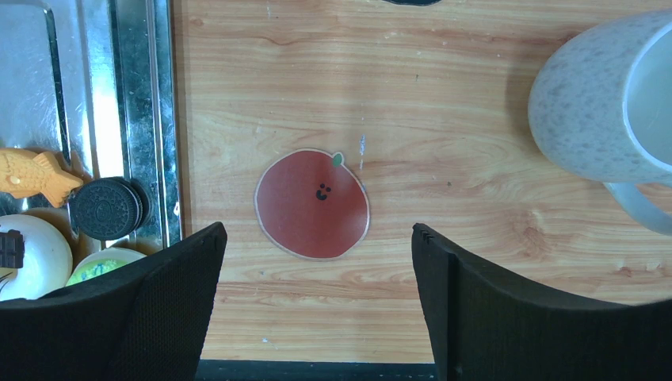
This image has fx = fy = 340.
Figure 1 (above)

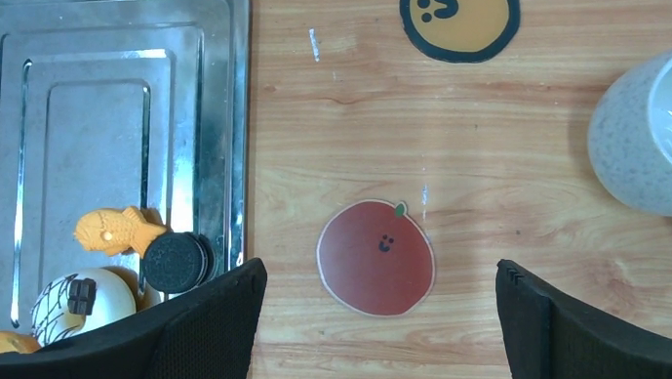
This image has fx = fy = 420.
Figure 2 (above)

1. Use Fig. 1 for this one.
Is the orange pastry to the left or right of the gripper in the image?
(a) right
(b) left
b
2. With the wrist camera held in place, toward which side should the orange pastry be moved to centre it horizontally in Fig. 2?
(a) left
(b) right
b
